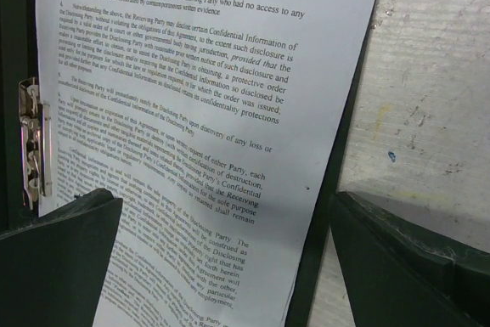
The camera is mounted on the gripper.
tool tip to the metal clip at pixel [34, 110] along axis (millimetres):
104
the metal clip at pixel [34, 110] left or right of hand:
left
